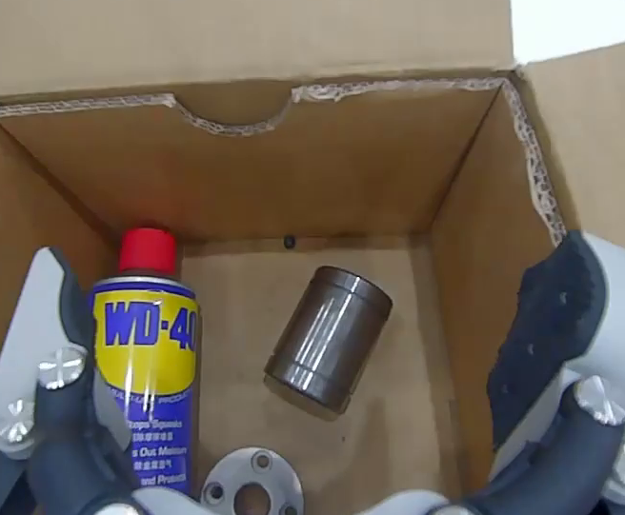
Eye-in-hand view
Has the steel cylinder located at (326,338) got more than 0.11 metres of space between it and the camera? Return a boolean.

True

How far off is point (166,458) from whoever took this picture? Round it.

Approximately 0.22 metres

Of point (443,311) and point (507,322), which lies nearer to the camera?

Point (507,322)

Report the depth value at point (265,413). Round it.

Approximately 0.28 metres

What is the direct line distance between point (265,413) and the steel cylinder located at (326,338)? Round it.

Approximately 0.07 metres

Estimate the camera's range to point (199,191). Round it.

Approximately 0.25 metres

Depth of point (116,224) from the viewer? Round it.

Approximately 0.28 metres

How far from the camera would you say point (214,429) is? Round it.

Approximately 0.28 metres

